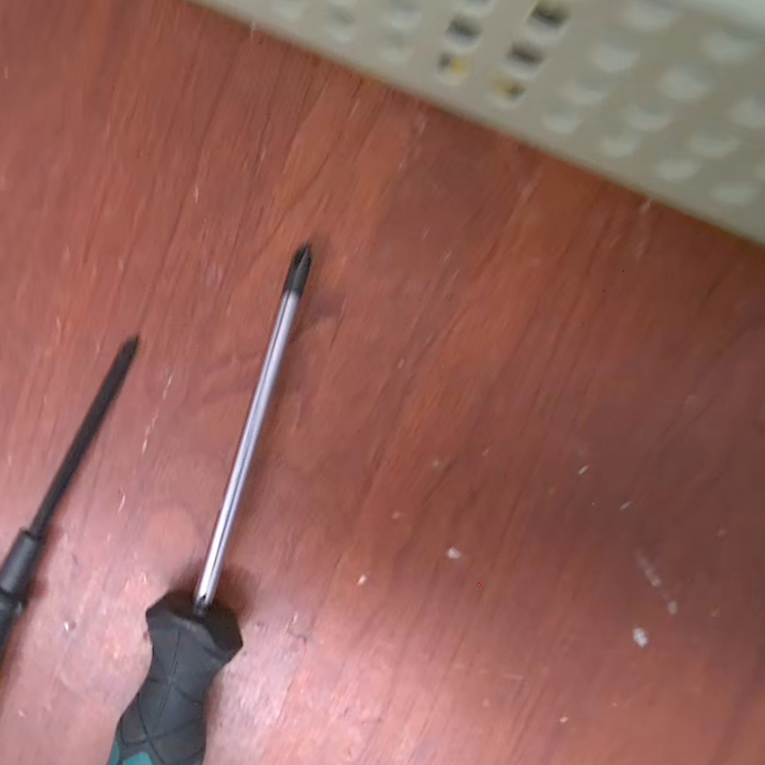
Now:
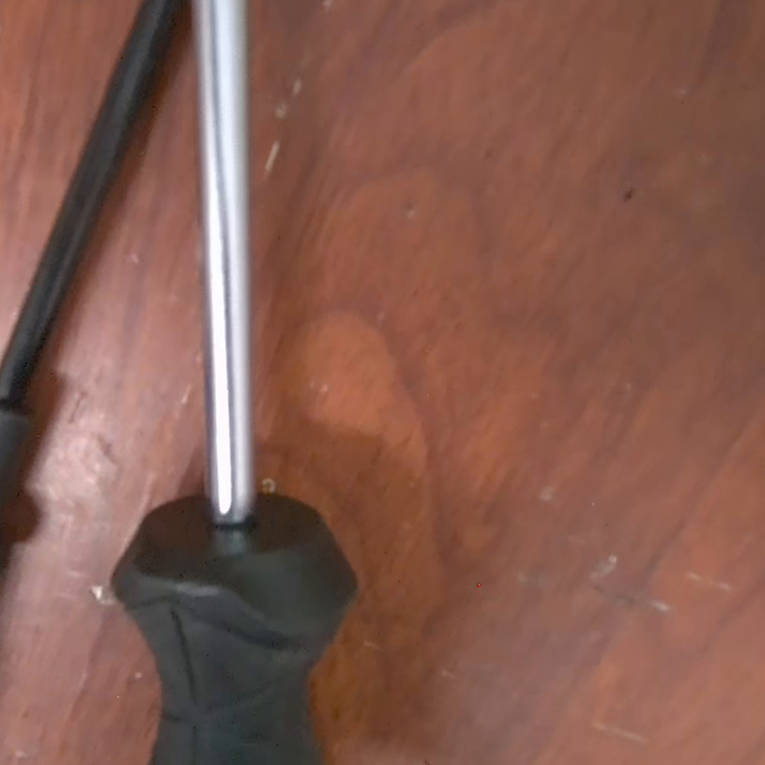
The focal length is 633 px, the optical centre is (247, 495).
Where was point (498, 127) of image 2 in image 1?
[228, 440]
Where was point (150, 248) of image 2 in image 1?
[98, 476]
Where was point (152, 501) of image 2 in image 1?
[92, 583]
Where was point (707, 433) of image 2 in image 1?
[326, 560]
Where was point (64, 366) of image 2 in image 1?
[60, 522]
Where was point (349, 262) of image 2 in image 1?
[174, 486]
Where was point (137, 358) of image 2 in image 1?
[89, 521]
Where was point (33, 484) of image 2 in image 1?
[41, 574]
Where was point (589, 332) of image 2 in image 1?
[272, 516]
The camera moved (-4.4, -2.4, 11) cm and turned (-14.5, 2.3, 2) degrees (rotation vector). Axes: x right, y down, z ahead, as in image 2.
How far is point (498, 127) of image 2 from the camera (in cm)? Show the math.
Match in image 1: (228, 440)
Lens distortion: small, but non-square pixels can throw off triangulation
Estimated depth ~ 7.3 cm
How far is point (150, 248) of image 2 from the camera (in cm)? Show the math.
Match in image 1: (98, 476)
Lens distortion: small, but non-square pixels can throw off triangulation
Estimated depth ~ 7.8 cm
